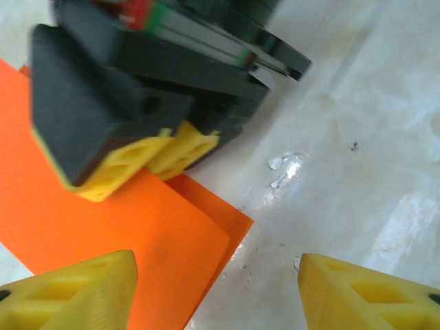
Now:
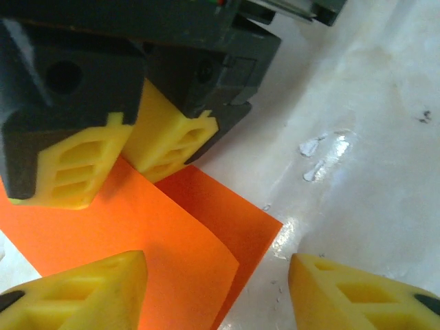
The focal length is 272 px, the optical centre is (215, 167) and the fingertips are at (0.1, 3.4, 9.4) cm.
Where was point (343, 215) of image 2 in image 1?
[298, 215]
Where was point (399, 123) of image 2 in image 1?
[337, 149]
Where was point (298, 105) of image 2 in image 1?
[269, 131]
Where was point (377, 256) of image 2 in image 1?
[321, 244]
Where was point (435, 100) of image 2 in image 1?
[361, 135]
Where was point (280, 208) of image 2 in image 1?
[252, 209]
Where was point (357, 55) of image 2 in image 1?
[311, 99]
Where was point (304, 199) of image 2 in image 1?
[271, 202]
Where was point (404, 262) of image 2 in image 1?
[339, 249]
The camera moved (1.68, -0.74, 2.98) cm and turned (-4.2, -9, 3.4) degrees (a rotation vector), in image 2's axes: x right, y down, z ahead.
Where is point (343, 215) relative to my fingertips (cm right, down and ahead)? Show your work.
Match in image 1: (298, 215)
Lens distortion: small
Without the rotation = (298, 215) rotated by (4.2, 9, -3.4) degrees = (349, 190)
Disparity in y = 190 - 215 = -25 px
Pixels from centre = 190 - 167 = 23 px
Depth = (focal length * move down - pixels from centre * move ahead) / disparity = (272 * (-0.74) - 23 * 2.98) / (-25) = (-201.28 - 68.54) / (-25) = -269.82 / (-25) = 10.8 cm
Right of the camera = (x - centre x) * depth / focal length = (343 - 215) * 10.8 / 272 = 5.1 cm
Down from the camera = (y - centre y) * depth / focal length = (215 - 167) * 10.8 / 272 = 1.9 cm
Offset = (right, down, depth) - fingertips = (5.1, 1.9, 10.8) - (0.1, 3.4, 9.4) = (5.0, -1.5, 1.4) cm
Would the fingertips close on that exact spot? no
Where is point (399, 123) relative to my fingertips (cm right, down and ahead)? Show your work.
Match in image 1: (337, 149)
Lens distortion: small
Without the rotation = (337, 149) rotated by (4.2, 9, -3.4) degrees = (392, 117)
Disparity in x = 392 - 399 = -7 px, too small to triangulate
Depth by eye ≈ 10.4 cm
Right of the camera = (x - centre x) * depth / focal length = (399 - 215) * 10.4 / 272 = 7.0 cm
Down from the camera = (y - centre y) * depth / focal length = (123 - 167) * 10.4 / 272 = -1.7 cm
Offset = (right, down, depth) - fingertips = (7.0, -1.7, 10.4) - (0.1, 3.4, 9.4) = (6.9, -5.1, 1.0) cm
Would the fingertips close on that exact spot? no
